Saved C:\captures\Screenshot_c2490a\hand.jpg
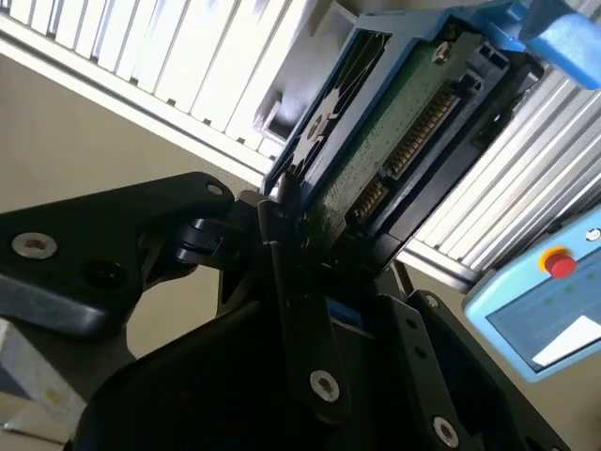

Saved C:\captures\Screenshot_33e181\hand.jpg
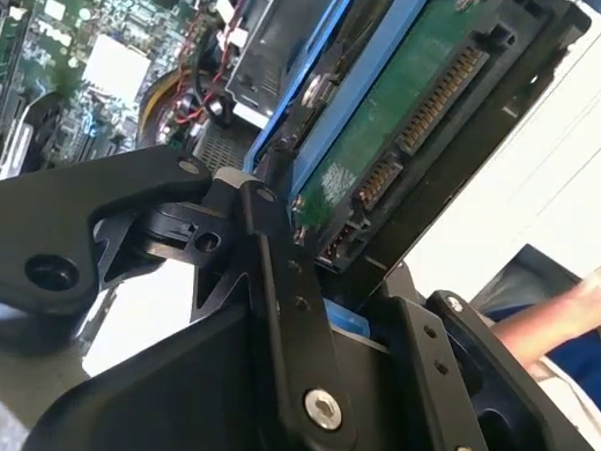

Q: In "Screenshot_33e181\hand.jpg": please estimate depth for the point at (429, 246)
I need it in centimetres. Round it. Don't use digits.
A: Fifty-five centimetres
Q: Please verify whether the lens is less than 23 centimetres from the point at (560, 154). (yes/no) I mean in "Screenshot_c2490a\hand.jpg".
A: No
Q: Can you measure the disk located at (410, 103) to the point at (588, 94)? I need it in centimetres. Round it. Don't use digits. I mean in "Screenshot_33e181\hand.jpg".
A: Forty-five centimetres
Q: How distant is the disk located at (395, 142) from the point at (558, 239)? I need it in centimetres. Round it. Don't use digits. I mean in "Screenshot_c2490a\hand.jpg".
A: Forty-three centimetres
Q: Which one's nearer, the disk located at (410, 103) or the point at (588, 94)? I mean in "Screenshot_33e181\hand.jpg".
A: The disk located at (410, 103)
